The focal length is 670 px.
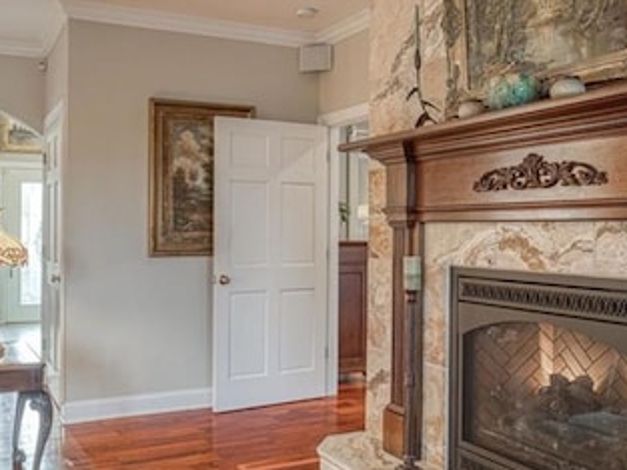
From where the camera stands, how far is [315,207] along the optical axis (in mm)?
4915

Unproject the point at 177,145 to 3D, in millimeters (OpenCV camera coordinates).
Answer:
(-946, -621, 4566)

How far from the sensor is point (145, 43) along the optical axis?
4.46 meters

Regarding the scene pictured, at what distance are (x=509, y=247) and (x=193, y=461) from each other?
205cm

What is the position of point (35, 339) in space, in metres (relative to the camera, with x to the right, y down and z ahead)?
(-3.22, 1.20, 7.53)

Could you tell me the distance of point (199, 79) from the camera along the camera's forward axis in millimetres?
4660

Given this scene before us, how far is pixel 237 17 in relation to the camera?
14.8 feet

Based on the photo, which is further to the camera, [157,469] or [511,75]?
[157,469]

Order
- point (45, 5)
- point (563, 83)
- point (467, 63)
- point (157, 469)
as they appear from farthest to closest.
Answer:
point (45, 5) → point (157, 469) → point (467, 63) → point (563, 83)

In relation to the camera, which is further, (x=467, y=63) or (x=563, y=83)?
(x=467, y=63)

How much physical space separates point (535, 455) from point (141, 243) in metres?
2.85

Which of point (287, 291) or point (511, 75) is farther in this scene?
point (287, 291)

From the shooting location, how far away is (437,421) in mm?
2995

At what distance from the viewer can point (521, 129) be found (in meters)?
2.48

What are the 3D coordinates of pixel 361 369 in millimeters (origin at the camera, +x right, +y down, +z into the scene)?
(386, 1113, 5614)

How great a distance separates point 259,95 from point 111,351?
6.86 ft

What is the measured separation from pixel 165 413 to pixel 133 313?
2.34 ft

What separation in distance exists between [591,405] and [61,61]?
12.6 feet

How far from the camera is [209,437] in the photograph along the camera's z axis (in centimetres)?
401

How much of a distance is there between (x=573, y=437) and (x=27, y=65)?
4.74 metres

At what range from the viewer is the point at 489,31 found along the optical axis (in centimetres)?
275

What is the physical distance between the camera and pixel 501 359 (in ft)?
9.33

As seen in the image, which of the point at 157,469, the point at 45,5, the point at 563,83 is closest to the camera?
the point at 563,83
